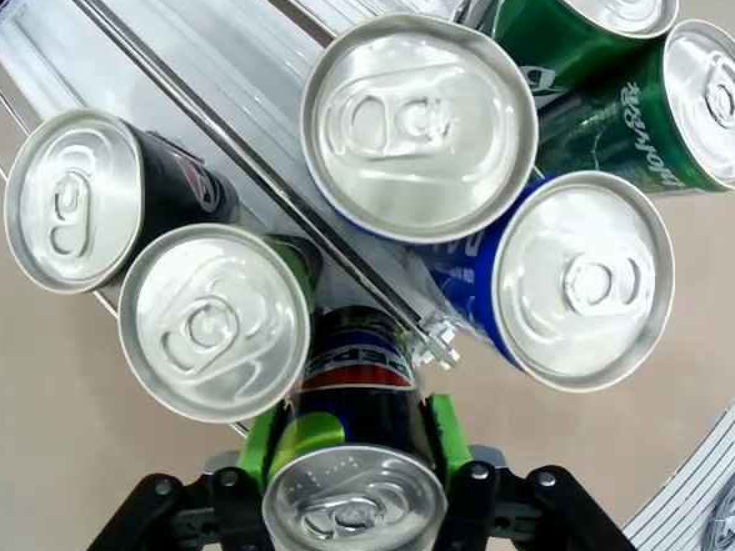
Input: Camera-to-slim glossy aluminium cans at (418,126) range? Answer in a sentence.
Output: That's 9.1 centimetres.
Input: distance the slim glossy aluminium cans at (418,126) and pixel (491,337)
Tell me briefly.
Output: Looks like 5.0 centimetres.
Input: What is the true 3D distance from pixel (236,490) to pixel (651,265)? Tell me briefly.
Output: approx 11.5 centimetres
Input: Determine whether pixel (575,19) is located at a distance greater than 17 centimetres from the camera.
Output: No
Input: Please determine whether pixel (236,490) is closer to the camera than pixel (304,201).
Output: Yes
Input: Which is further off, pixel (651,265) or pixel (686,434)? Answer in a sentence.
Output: Pixel (686,434) sits farther back.
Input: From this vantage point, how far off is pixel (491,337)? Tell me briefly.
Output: 10.0 centimetres, roughly.
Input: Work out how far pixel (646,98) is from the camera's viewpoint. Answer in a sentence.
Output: It's 10.1 centimetres away.
